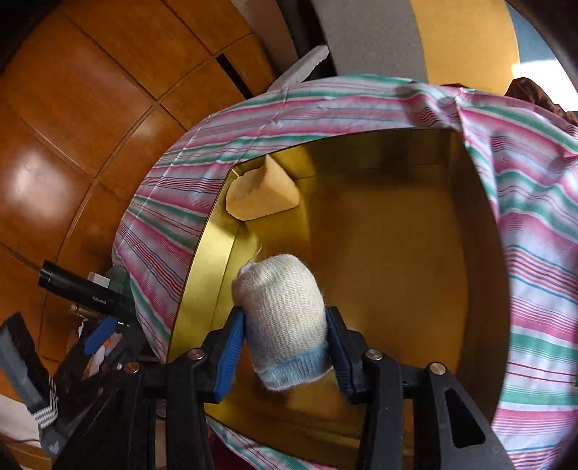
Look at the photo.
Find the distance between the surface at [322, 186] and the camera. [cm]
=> 25.2 centimetres
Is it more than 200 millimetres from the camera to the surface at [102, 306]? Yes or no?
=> yes
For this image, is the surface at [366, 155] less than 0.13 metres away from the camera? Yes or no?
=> no
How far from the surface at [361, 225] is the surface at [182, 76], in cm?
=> 98.6 centimetres
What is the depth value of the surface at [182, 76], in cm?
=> 64.6 centimetres
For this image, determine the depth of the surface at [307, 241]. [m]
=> 0.230 metres
